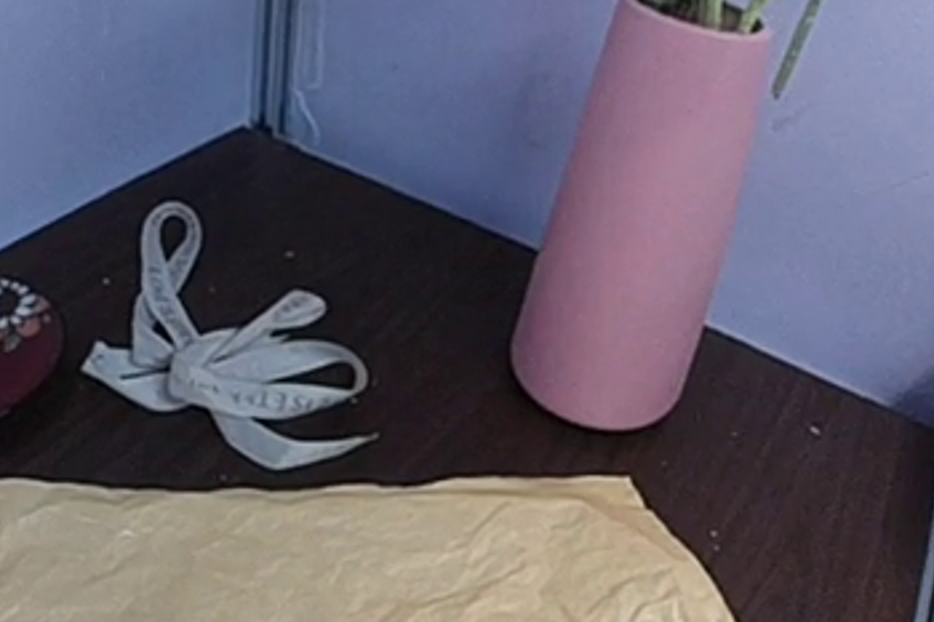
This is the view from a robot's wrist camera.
* **required jaw opening for the pink vase:** 0.11m
* **distance camera to the pink vase:** 0.49m
* **the cream ribbon depth estimate:** 0.57m
